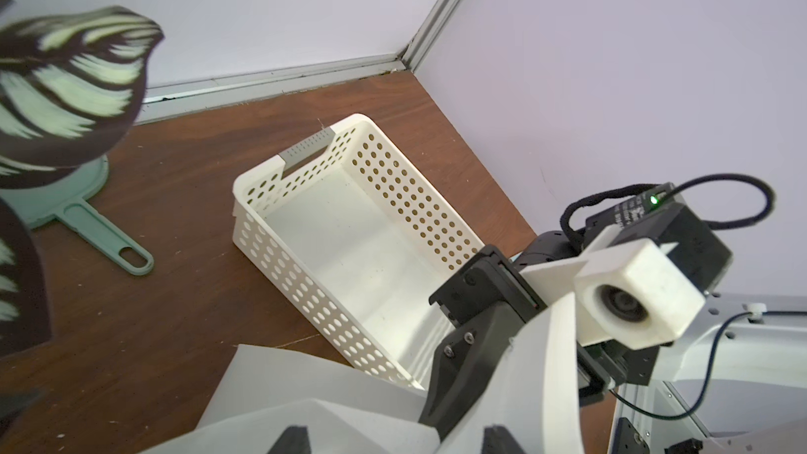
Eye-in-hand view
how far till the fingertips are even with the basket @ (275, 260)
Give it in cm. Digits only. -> 21.5
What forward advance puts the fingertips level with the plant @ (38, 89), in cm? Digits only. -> 5.0
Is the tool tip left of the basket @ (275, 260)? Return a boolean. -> False
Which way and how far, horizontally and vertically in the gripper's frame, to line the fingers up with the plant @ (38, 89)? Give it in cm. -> left 11.0, up 8.2
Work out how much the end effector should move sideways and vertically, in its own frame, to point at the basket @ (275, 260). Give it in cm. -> left 11.5, down 6.9
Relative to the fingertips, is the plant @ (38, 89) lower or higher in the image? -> Higher
